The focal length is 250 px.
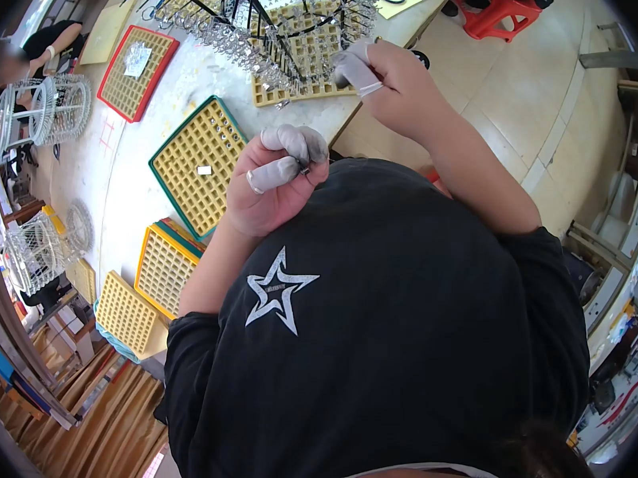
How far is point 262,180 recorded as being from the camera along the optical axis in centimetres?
17.4

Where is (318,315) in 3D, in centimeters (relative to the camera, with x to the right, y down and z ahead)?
(0.0, 5.7, 17.7)

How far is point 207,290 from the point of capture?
25.9 centimetres

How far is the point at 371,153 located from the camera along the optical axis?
1.216m

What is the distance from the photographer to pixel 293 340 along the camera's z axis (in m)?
0.172

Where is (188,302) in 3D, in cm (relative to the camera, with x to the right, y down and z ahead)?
(-17.1, 8.3, 28.0)

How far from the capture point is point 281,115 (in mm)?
492

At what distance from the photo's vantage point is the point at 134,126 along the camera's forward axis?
515 mm

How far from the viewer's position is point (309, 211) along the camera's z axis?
24.7 centimetres

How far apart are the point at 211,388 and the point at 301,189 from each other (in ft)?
0.636

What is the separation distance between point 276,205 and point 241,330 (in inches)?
4.57

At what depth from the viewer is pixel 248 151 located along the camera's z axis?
7.64 inches

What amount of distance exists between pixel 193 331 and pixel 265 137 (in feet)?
0.751

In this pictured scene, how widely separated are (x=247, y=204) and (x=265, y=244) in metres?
0.055

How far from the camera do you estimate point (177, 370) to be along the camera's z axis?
0.670 ft

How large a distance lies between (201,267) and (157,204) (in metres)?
0.498

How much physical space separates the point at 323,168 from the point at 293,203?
0.204ft

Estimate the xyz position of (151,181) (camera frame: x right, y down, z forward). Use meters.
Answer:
(-0.480, -0.166, 0.571)
